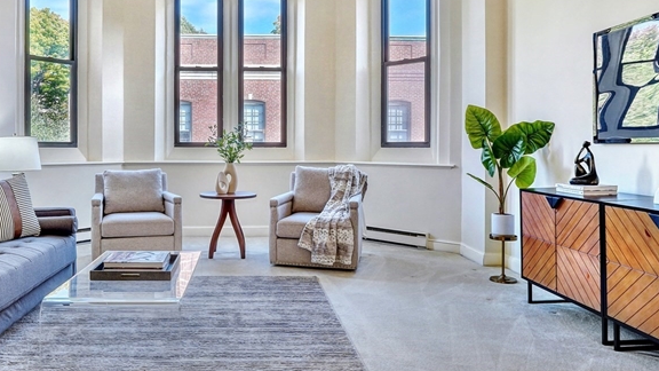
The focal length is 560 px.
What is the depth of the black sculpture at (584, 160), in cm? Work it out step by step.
Edges: (584, 141), (584, 185)
True span ≈ 28.3 cm
Span in pixels = 185 - 141 = 44 px
Distance from the camera = focal length · true span / span in pixels = 560 · 28.3 / 44 = 360.2 cm
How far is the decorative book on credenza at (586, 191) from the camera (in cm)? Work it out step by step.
Edges: (555, 190), (617, 191)
True span ≈ 37.2 cm
Span in pixels = √((617 - 555)² + (191 - 190)²) = 62 px
Distance from the camera = focal length · true span / span in pixels = 560 · 37.2 / 62 = 336.0 cm
